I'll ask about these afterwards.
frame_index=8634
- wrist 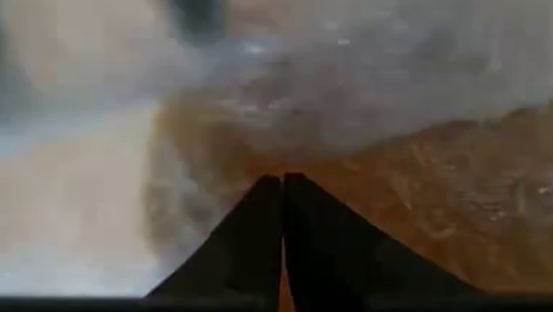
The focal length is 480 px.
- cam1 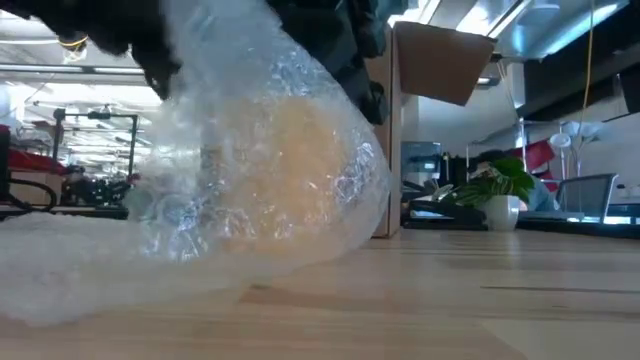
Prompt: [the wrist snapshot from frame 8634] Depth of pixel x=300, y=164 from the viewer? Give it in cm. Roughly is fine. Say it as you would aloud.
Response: fifteen centimetres

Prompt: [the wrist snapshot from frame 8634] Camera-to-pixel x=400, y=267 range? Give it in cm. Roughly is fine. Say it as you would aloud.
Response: seven centimetres

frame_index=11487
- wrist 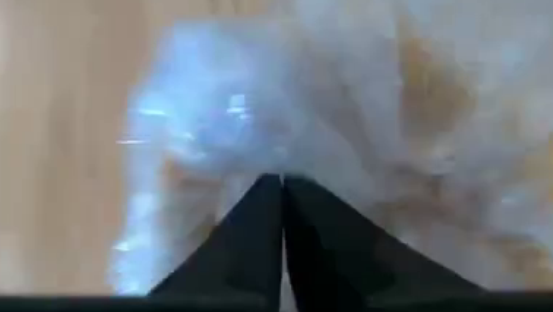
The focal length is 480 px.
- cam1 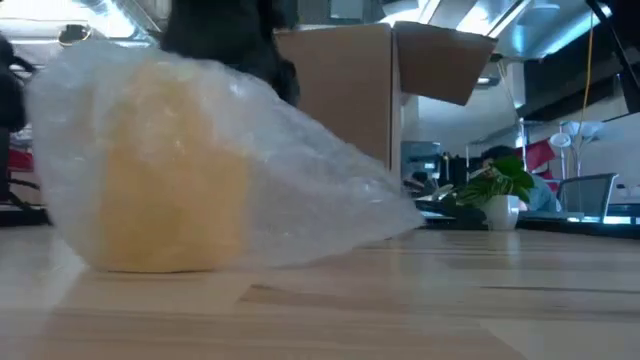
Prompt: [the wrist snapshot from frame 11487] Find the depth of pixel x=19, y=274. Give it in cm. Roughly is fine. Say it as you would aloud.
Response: twenty-three centimetres

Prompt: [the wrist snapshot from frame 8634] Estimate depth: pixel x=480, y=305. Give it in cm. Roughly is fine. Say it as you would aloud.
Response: four centimetres

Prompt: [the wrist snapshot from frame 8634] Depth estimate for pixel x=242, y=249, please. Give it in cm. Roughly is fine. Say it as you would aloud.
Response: seven centimetres

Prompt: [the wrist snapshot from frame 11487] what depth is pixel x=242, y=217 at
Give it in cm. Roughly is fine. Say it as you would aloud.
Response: eight centimetres

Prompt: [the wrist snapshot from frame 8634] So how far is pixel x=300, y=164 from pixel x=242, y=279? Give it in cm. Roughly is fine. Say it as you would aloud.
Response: nine centimetres

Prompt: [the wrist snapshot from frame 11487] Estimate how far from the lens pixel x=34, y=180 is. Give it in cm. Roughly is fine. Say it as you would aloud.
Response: twenty-three centimetres

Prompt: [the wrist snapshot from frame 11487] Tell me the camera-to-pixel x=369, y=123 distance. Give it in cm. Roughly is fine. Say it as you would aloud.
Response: twenty centimetres

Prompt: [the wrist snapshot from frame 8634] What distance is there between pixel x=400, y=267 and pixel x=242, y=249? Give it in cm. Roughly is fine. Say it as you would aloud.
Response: two centimetres

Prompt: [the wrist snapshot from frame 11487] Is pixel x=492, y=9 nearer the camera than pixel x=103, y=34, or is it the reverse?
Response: pixel x=492, y=9

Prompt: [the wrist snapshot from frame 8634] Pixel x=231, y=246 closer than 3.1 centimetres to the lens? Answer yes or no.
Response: no

